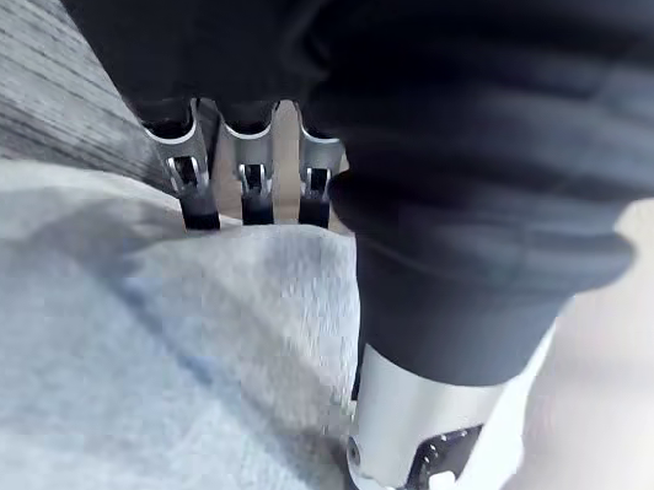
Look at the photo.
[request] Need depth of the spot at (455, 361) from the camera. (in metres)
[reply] Approximately 0.077 m.
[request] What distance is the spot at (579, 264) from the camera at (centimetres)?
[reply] Roughly 6.7 cm.
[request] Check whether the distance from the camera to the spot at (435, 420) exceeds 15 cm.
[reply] nope
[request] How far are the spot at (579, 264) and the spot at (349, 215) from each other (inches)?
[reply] approx 1.7 in
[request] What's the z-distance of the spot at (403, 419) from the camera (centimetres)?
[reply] Around 9.1 cm.
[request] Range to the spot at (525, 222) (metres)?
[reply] I'd say 0.054 m.
